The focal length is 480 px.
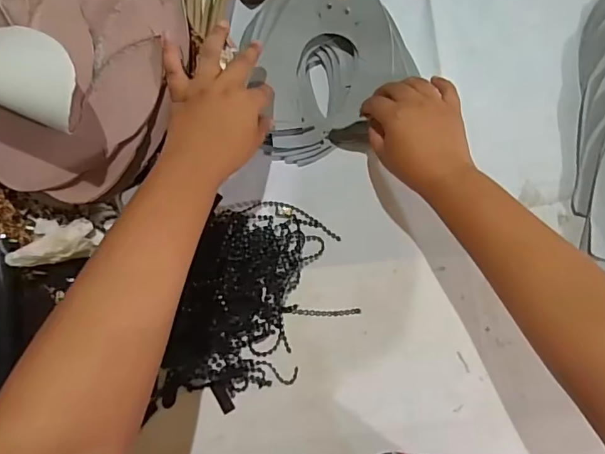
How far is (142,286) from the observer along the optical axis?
31.0 centimetres

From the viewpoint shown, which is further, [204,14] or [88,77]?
[204,14]

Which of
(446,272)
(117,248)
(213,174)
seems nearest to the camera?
(117,248)

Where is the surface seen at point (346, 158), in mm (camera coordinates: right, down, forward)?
(46, -71, 485)

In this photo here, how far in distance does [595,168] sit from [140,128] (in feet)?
1.435

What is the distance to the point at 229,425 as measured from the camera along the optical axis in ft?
1.468

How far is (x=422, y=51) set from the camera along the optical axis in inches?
19.53

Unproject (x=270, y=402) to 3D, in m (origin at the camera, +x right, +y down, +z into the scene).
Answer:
(-0.027, 0.157, 0.450)

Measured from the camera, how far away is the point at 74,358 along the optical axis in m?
0.278

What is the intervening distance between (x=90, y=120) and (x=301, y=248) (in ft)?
0.714

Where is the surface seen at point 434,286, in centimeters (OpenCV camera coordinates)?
(13.0, 5.6, 46.0)

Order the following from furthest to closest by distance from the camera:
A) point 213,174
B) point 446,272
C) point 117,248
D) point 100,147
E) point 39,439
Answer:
point 446,272
point 100,147
point 213,174
point 117,248
point 39,439

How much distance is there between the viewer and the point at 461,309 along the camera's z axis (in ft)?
1.507

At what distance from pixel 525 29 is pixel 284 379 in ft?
1.480

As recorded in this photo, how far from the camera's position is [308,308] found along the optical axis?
46.5 cm

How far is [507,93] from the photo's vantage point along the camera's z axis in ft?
1.633

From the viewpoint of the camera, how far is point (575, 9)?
0.494 metres

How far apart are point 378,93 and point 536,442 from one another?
347 mm

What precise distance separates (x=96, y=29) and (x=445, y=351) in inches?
16.33

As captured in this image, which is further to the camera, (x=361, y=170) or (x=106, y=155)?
(x=361, y=170)

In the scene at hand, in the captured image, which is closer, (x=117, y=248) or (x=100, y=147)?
(x=117, y=248)

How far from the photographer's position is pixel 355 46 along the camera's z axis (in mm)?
471

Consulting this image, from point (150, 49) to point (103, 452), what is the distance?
29.9cm
